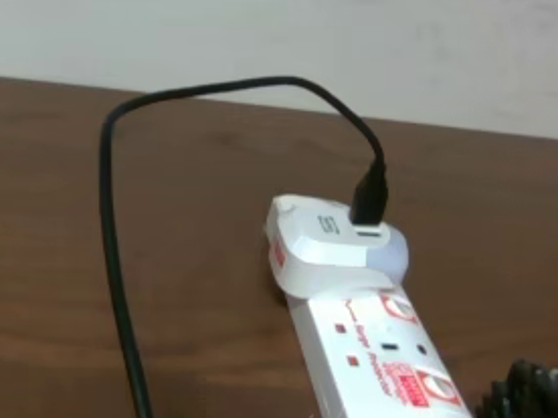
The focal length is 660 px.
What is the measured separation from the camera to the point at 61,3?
549 millimetres

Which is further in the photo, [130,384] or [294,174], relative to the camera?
[294,174]

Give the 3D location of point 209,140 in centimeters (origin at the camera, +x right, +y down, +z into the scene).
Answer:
(-5.9, -5.7, 54.1)

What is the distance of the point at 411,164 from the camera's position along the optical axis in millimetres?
578

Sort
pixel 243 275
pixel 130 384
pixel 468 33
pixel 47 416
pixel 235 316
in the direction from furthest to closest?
pixel 468 33 → pixel 243 275 → pixel 235 316 → pixel 130 384 → pixel 47 416

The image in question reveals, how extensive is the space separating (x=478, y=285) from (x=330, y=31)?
0.919 feet

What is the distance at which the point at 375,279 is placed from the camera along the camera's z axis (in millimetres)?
358

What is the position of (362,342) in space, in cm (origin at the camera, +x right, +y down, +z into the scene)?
(3.9, 6.4, 33.2)

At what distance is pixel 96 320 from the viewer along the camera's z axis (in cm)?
33.5

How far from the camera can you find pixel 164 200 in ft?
1.469

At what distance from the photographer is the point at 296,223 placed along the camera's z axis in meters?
0.360

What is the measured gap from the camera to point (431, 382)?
32.0 cm

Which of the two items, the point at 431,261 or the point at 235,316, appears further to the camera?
the point at 431,261

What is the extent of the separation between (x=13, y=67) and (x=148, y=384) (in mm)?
384

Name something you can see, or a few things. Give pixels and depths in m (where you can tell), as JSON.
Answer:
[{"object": "charger cable", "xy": [126, 336]}, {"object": "white plug", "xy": [332, 237], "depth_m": 0.355}, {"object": "socket", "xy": [383, 376], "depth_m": 0.316}]

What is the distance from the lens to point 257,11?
0.590 meters

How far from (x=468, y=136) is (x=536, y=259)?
0.650 feet

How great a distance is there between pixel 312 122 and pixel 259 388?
0.334 m
